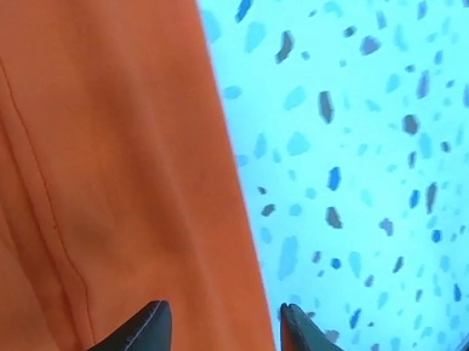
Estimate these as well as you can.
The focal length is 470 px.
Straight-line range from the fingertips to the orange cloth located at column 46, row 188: 9.1 centimeters.
